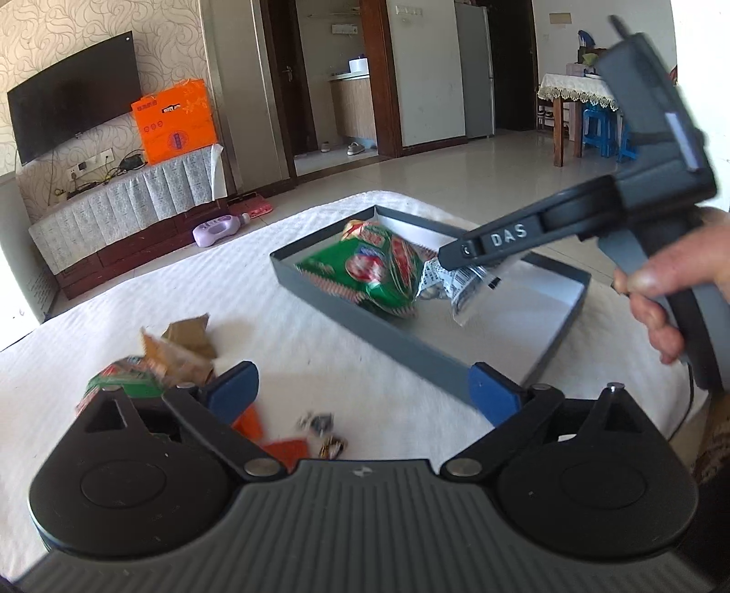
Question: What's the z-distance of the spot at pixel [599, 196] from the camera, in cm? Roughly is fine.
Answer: about 12 cm

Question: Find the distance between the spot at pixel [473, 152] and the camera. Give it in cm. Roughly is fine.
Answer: about 280 cm

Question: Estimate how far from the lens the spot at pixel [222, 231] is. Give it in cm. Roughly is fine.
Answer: about 169 cm

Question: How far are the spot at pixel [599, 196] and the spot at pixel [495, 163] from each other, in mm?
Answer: about 2669 mm

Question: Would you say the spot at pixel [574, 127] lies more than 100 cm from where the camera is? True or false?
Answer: true

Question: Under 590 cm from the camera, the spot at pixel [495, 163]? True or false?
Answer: true

